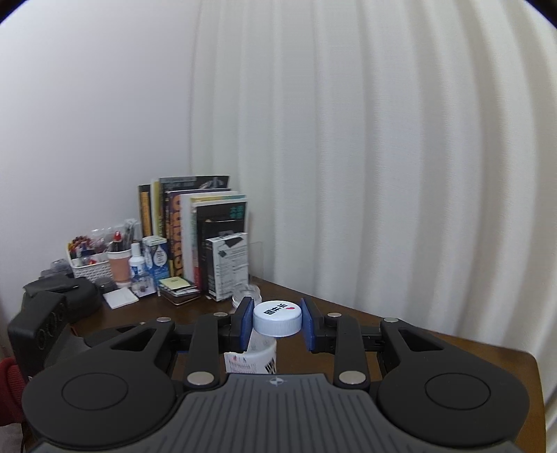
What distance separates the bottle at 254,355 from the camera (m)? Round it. 0.25 m
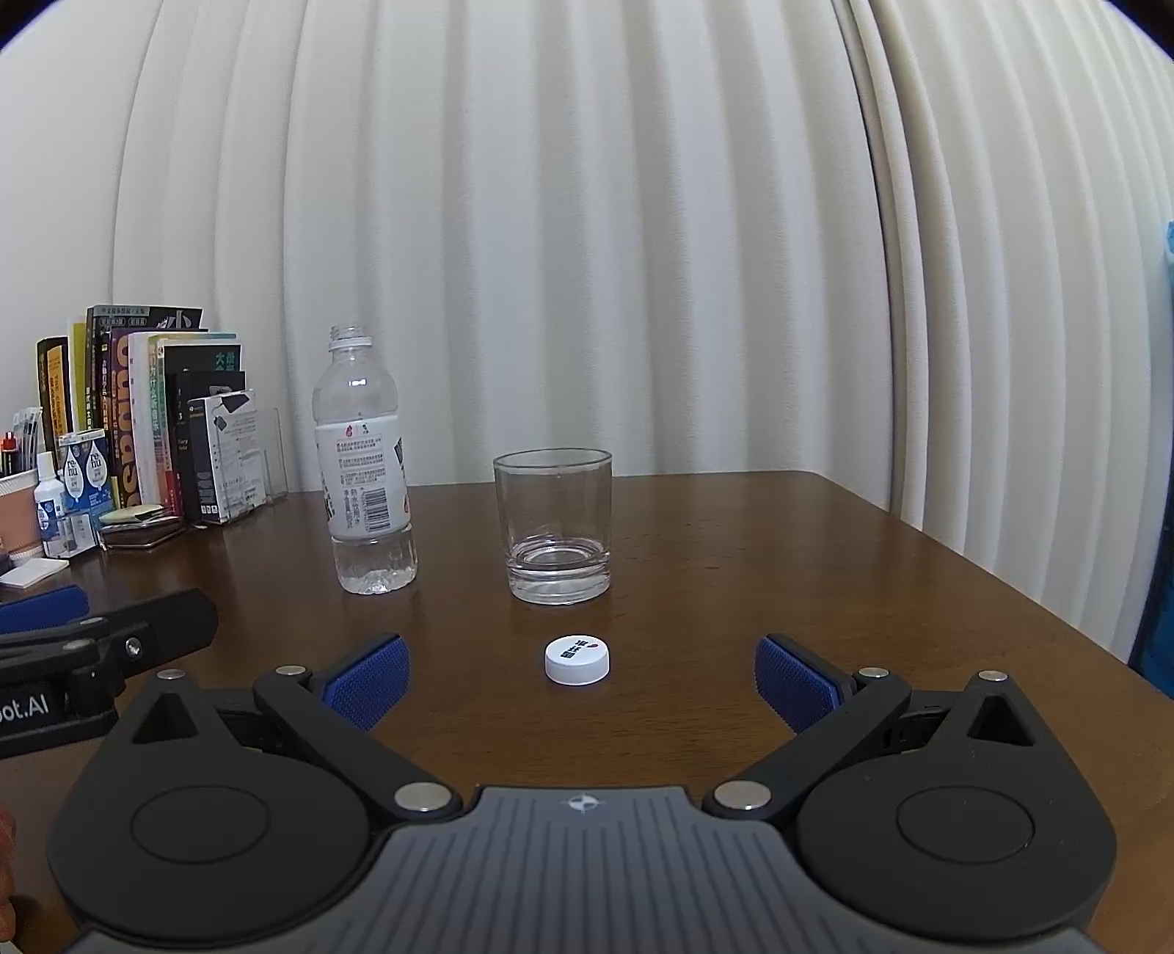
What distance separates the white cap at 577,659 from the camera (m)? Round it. 0.23 m
